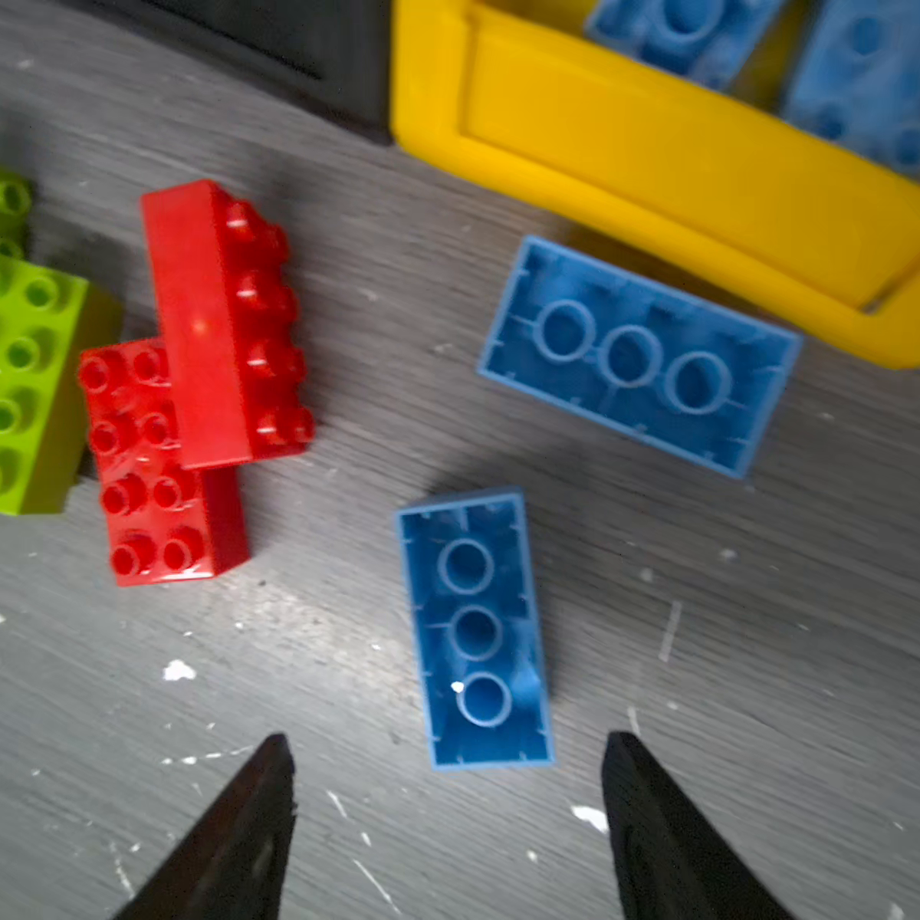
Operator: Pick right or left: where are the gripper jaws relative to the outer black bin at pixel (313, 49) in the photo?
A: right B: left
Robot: A
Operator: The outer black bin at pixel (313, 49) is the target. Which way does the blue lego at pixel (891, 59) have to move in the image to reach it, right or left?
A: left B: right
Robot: A
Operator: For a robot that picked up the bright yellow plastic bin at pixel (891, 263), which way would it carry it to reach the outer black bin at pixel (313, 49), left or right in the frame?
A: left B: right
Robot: A
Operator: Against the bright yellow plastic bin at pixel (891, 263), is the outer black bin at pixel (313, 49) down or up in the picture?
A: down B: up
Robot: B
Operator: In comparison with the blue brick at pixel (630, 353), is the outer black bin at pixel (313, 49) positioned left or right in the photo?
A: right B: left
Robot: B
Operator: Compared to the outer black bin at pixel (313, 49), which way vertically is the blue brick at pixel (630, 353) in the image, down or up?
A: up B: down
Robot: B
